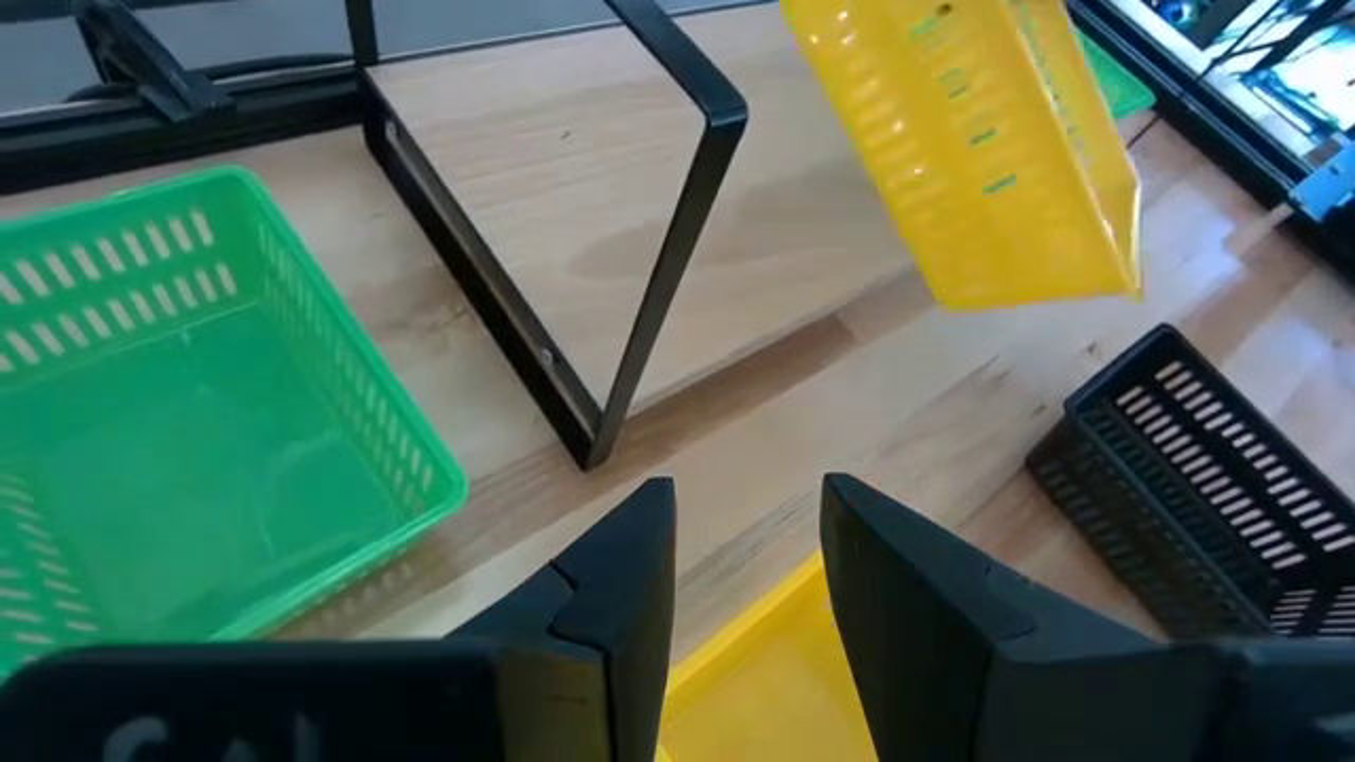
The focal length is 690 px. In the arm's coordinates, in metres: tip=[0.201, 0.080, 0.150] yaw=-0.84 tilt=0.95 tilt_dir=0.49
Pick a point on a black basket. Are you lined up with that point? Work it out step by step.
Black basket: at (1207, 487)
Going straight down, the gripper lands at: (564, 680)
Error right in the picture: about 0.335 m
Error up in the picture: about 0.110 m
Picture right, in the arm's axes = (cos(yaw), sin(yaw)) = (cos(-0.84), sin(-0.84)) = (0.667, -0.745)
Picture up, in the arm's axes = (-sin(yaw), cos(yaw)) = (0.745, 0.667)
Move = error right * picture right + error up * picture up = 0.335 * (0.667, -0.745) + 0.110 * (0.745, 0.667) = (0.305, -0.176) m
Goal = tip + move = (0.201, 0.080) + (0.305, -0.176) = (0.506, -0.096) m
Distance to move = sqrt(0.305^2 + (-0.176)^2) = 0.352 m
Lined up (within 0.02 m)? 0.352 >= 0.02, so no
